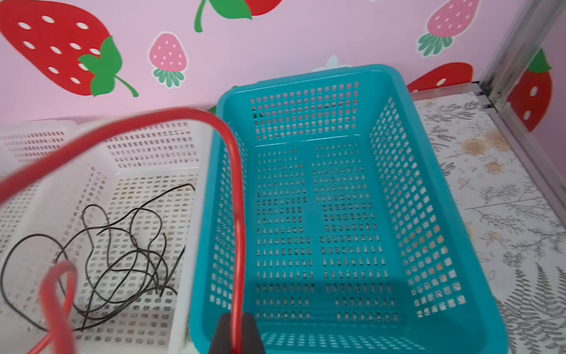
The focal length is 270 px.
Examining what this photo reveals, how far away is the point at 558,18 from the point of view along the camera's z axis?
0.436 meters

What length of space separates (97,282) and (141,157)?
20.6cm

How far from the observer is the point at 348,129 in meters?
0.478

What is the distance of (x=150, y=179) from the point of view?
1.548 feet

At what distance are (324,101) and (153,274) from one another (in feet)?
1.173

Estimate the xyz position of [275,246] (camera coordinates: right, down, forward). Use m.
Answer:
(-0.014, 0.093, 0.396)

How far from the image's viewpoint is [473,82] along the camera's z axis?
55.4cm

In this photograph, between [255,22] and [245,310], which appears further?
[255,22]

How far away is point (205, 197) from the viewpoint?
0.326m

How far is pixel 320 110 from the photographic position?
1.491ft

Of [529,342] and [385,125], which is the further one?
[385,125]

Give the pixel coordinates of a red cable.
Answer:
(239,212)

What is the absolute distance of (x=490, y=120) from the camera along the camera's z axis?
1.582 feet

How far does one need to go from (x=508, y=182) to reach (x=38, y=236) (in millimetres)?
650

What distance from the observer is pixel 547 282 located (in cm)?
35.8

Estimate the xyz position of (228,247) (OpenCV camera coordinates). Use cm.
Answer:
(-7.2, 8.5, 34.3)

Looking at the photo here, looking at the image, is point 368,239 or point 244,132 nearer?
point 368,239

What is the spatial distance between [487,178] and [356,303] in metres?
0.251
